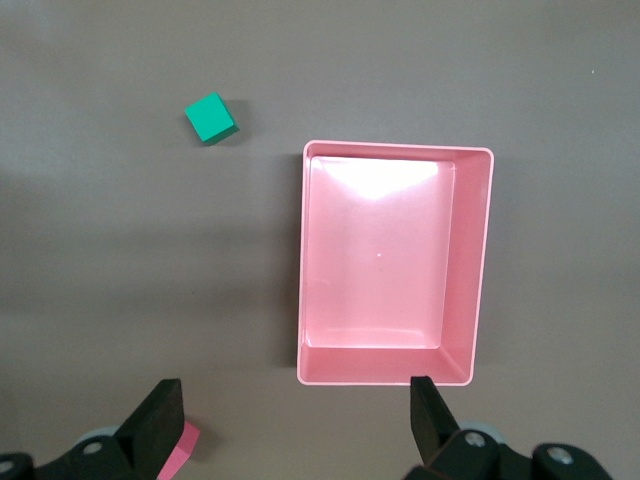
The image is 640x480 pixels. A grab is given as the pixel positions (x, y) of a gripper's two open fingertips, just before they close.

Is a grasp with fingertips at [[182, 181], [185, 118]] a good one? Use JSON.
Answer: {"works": false, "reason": "finger_hits_object"}

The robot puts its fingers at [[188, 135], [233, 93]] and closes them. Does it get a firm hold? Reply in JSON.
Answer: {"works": true}

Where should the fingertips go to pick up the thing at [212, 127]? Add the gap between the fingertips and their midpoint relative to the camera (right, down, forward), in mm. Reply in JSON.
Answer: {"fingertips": [[192, 132], [236, 108]], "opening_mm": 71, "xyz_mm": [-150, -169, 540]}

